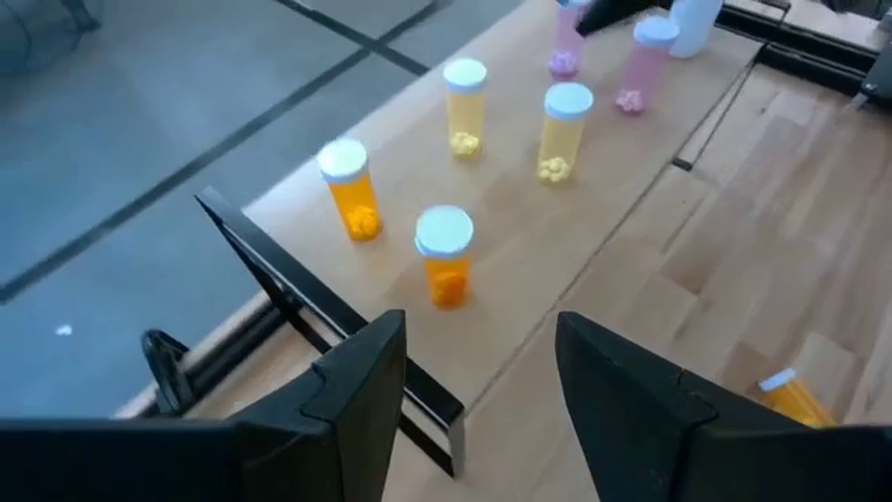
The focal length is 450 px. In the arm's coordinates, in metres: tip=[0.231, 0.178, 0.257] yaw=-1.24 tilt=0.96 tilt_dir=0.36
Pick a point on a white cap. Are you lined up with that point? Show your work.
White cap: pixel (443, 227)
Going straight down, the gripper lands at: (481, 490)
Error right in the picture: about -0.016 m
Error up in the picture: about 0.080 m
Picture right, in the arm's axes = (cos(yaw), sin(yaw)) = (cos(-1.24), sin(-1.24)) = (0.325, -0.946)
Picture up, in the arm's axes = (-sin(yaw), cos(yaw)) = (0.946, 0.325)
Move = error right * picture right + error up * picture up = -0.016 * (0.325, -0.946) + 0.080 * (0.946, 0.325) = (0.070, 0.041) m
Target = tip + move = (0.231, 0.178) + (0.070, 0.041) = (0.301, 0.219) m
Length of the move = sqrt(0.070^2 + 0.041^2) = 0.081 m
Lined up (within 0.02 m)? 0.081 >= 0.02, so no
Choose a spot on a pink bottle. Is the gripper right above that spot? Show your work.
Pink bottle: pixel (655, 28)
Going straight down, the gripper lands at: (481, 490)
Error right in the picture: about 0.120 m
Error up in the picture: about 0.238 m
Picture right, in the arm's axes = (cos(yaw), sin(yaw)) = (cos(-1.24), sin(-1.24)) = (0.325, -0.946)
Picture up, in the arm's axes = (-sin(yaw), cos(yaw)) = (0.946, 0.325)
Move = error right * picture right + error up * picture up = 0.120 * (0.325, -0.946) + 0.238 * (0.946, 0.325) = (0.264, -0.036) m
Target = tip + move = (0.231, 0.178) + (0.264, -0.036) = (0.495, 0.142) m
Length of the move = sqrt(0.264^2 + (-0.036)^2) = 0.266 m
Lined up (within 0.02 m)? 0.266 >= 0.02, so no
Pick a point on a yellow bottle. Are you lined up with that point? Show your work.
Yellow bottle: pixel (342, 159)
Going straight down, the gripper lands at: (481, 490)
Error right in the picture: about -0.068 m
Error up in the picture: about 0.125 m
Picture right, in the arm's axes = (cos(yaw), sin(yaw)) = (cos(-1.24), sin(-1.24)) = (0.325, -0.946)
Picture up, in the arm's axes = (-sin(yaw), cos(yaw)) = (0.946, 0.325)
Move = error right * picture right + error up * picture up = -0.068 * (0.325, -0.946) + 0.125 * (0.946, 0.325) = (0.096, 0.105) m
Target = tip + move = (0.231, 0.178) + (0.096, 0.105) = (0.327, 0.283) m
Length of the move = sqrt(0.096^2 + 0.105^2) = 0.142 m
Lined up (within 0.02 m)? 0.142 >= 0.02, so no
